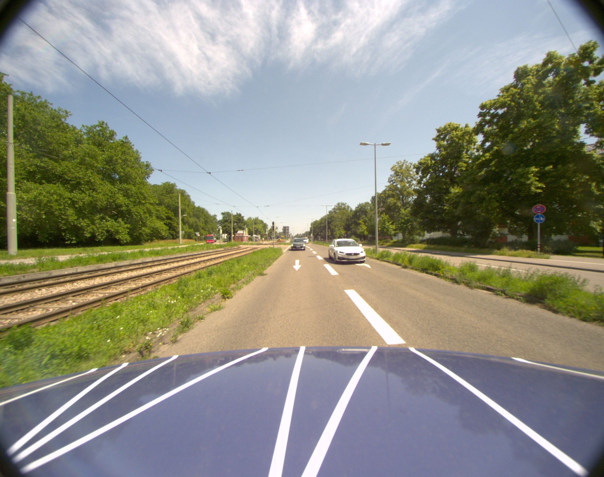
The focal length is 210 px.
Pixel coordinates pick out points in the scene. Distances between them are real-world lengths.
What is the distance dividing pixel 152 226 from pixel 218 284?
4913 cm

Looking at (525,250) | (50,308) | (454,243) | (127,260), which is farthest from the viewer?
(454,243)

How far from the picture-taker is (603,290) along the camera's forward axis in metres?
6.57

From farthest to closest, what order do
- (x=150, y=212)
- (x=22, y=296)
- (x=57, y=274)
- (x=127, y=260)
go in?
(x=150, y=212), (x=127, y=260), (x=57, y=274), (x=22, y=296)

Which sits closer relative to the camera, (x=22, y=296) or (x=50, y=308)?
(x=50, y=308)

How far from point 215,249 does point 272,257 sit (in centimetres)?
1438

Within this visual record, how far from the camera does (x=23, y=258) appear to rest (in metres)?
12.9

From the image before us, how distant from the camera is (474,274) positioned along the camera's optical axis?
286 inches

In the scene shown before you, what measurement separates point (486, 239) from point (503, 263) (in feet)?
38.8

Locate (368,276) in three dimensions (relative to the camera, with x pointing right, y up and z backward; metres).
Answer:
(2.80, -1.52, -9.09)

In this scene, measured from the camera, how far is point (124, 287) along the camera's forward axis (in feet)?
23.6

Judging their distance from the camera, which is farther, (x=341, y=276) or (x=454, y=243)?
(x=454, y=243)

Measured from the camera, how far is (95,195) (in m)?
28.3

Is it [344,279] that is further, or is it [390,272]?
[390,272]

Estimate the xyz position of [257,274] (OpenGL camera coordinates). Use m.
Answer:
(-2.12, -1.52, -9.75)

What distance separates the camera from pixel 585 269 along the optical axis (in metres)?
10.3

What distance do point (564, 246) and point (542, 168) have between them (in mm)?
6476

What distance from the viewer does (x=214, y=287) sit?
229 inches

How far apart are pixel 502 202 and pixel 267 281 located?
22.5 metres

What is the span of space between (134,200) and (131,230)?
537 cm

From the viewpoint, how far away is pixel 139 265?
39.9 ft

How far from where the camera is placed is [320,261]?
14.9 m

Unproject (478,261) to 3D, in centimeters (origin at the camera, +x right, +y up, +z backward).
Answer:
(1217, -146, -1472)
